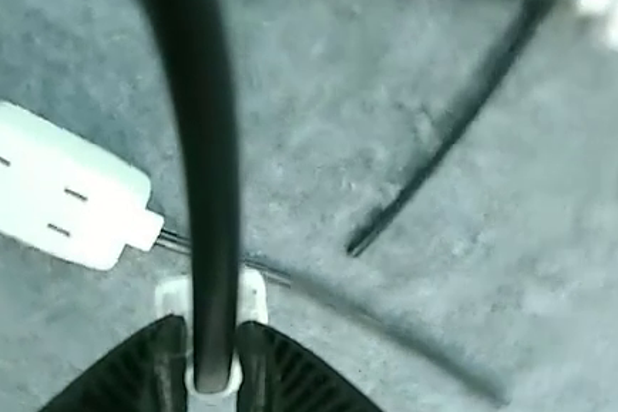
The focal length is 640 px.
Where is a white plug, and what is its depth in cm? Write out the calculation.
Pixel: (34, 183)
Edges: (34, 245), (83, 140)
Size in the image = √((83 - 34)² + (245 - 140)²) = 116 px
True size ≈ 3.2 cm
Depth = focal length · true size / size in the image = 640 · 3.2 / 116 = 17.7 cm
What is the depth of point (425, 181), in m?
0.192
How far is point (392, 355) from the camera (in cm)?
21.4
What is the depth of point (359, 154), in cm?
18.8
